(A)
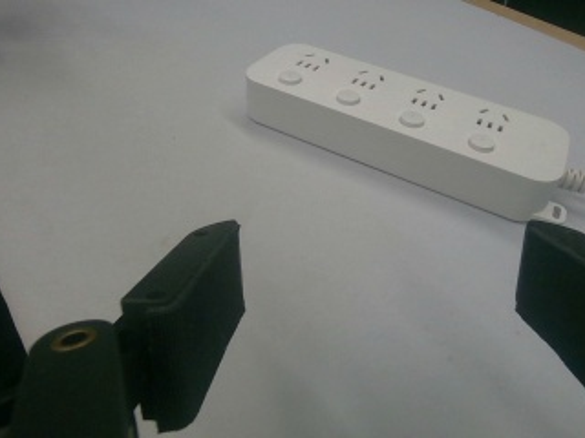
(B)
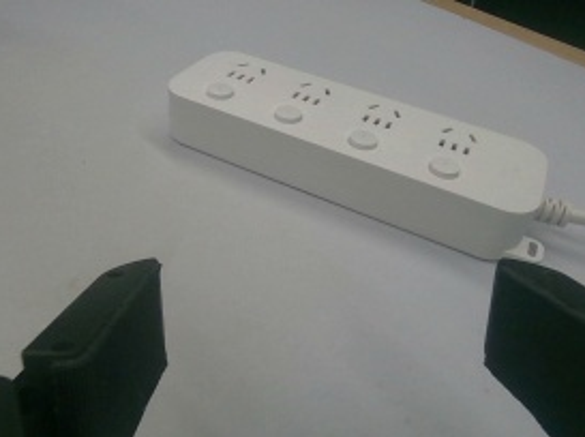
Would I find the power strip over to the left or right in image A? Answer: Right
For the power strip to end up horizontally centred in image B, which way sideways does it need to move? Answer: Left
